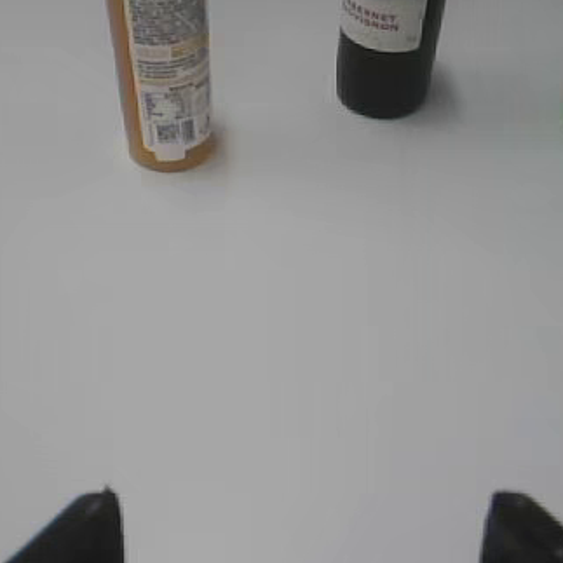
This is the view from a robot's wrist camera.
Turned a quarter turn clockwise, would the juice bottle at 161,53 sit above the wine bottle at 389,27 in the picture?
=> Yes
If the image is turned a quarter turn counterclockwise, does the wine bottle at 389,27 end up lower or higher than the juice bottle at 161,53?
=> Higher
